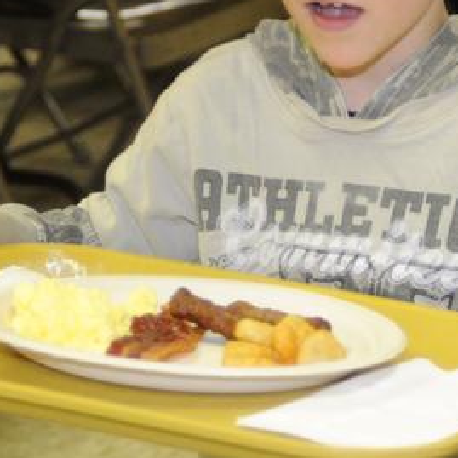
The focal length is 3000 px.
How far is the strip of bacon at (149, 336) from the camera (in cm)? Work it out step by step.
Endpoints: (113, 341), (196, 347)
True size ≈ 4.9 cm
Size in the image = √((196 - 113)² + (347 - 341)²) = 83 px
Depth = focal length · true size / size in the image = 3000 · 4.9 / 83 = 177.1 cm
